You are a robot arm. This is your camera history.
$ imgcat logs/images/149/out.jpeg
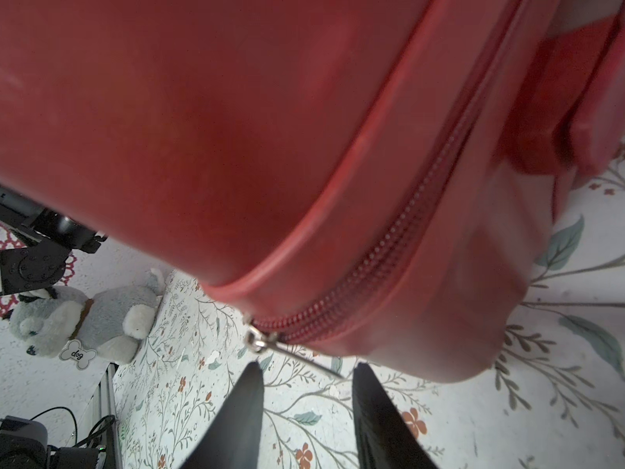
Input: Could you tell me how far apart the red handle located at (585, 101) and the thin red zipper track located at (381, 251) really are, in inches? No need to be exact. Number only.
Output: 3
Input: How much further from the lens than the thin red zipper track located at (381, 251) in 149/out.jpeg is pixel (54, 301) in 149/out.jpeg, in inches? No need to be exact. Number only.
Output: 16
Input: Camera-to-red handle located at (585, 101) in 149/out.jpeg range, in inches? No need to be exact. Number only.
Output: 3
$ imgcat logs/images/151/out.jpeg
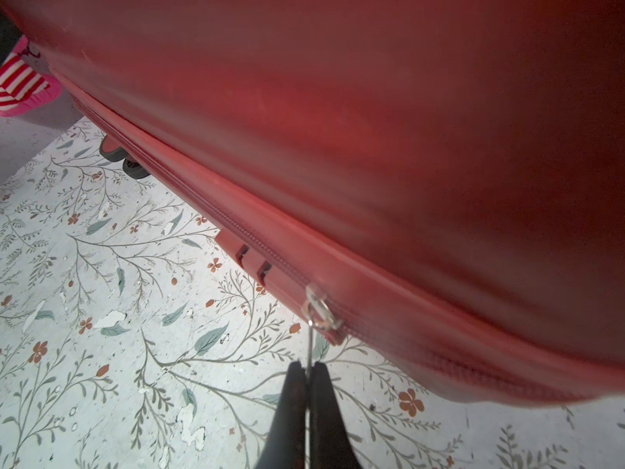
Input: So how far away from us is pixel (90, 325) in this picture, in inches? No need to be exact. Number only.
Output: 10
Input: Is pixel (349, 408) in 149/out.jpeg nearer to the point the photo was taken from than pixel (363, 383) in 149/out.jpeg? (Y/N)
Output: N.
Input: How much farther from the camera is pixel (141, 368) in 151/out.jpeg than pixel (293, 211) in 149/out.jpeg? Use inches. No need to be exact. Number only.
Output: 7
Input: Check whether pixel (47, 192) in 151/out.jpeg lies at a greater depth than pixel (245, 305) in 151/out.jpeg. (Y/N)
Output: Y.
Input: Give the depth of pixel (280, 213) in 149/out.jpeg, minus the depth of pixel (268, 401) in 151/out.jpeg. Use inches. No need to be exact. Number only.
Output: -5
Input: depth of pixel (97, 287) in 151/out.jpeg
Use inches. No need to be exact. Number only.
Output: 11
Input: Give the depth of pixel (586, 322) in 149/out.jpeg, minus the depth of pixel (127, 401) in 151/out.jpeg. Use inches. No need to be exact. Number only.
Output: -3
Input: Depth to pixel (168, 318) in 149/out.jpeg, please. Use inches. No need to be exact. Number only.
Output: 20
